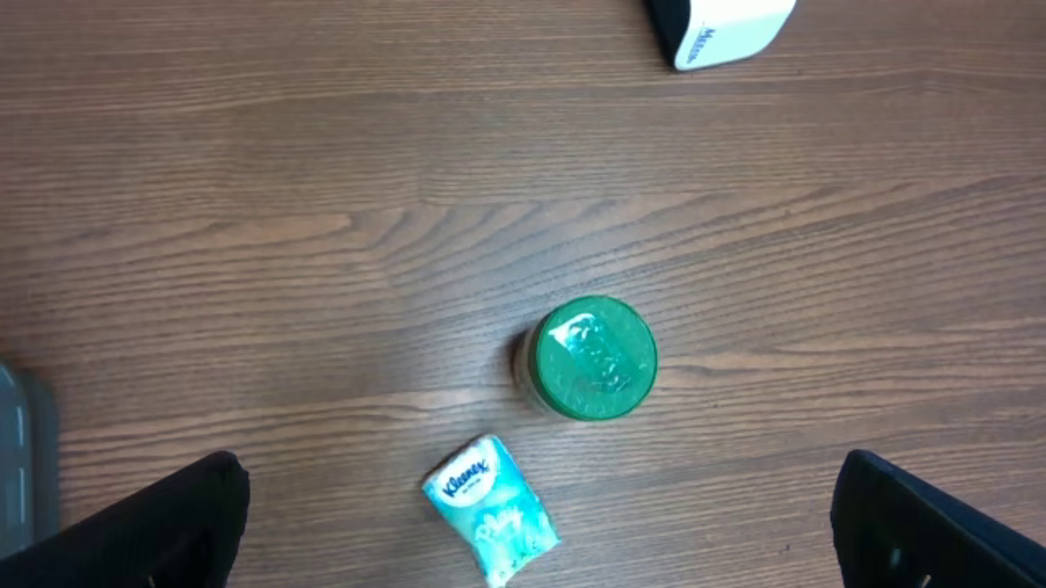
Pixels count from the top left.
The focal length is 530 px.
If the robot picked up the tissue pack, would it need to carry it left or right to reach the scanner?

right

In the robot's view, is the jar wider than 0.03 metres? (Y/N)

Y

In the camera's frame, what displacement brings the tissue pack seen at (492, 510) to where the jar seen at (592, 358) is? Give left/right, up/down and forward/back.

right by 0.053 metres / up by 0.089 metres / back by 0.027 metres

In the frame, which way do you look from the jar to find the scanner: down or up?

up

